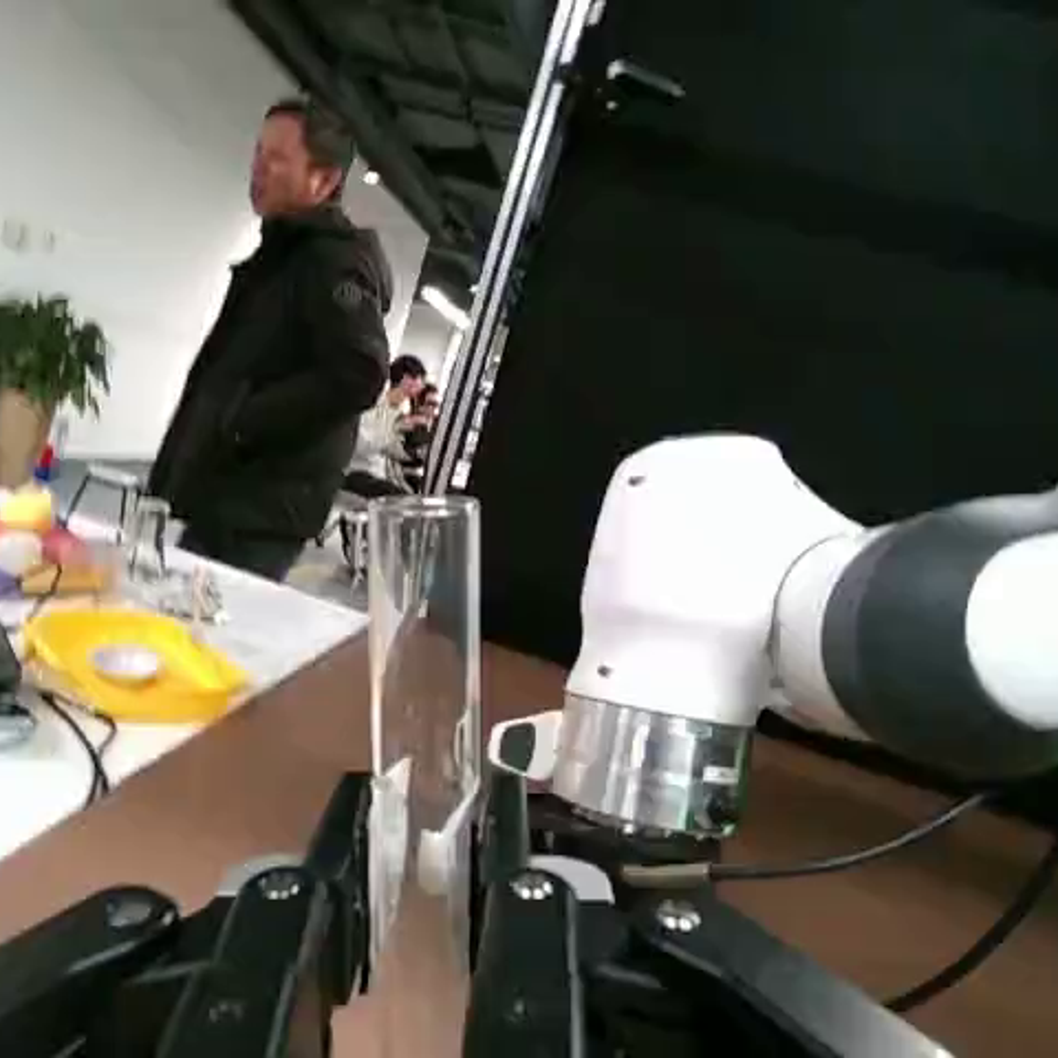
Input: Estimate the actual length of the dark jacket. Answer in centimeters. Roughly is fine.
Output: 63
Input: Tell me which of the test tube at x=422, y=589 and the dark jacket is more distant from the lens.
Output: dark jacket
